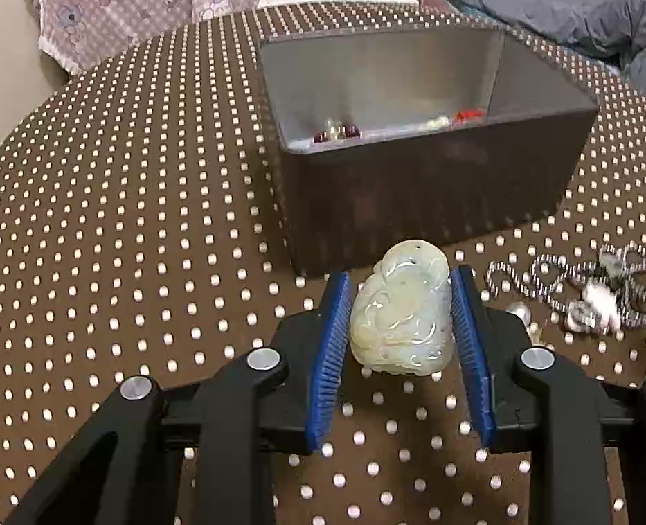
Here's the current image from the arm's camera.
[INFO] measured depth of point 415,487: 12.6 centimeters
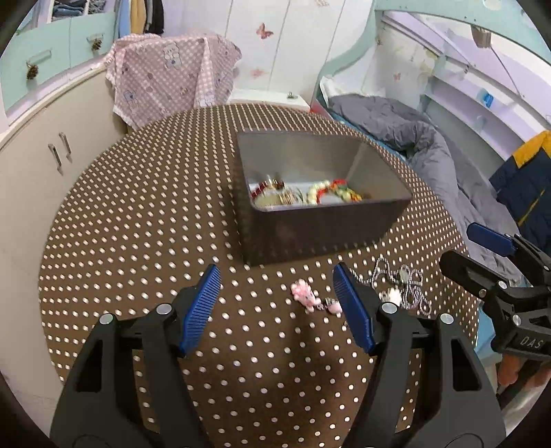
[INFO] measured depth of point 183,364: 10.2 centimeters
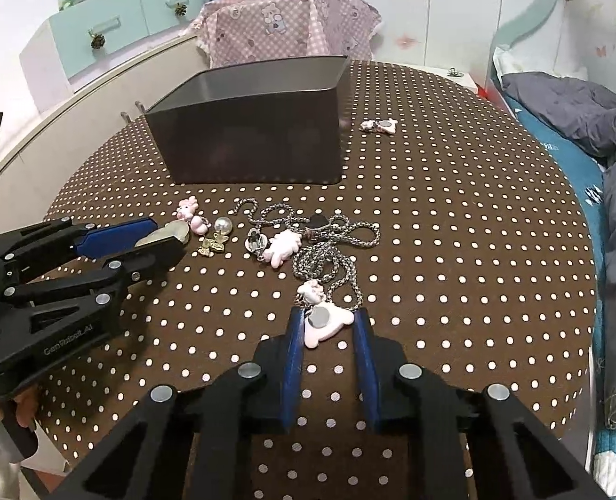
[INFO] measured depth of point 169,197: 21.1 centimeters
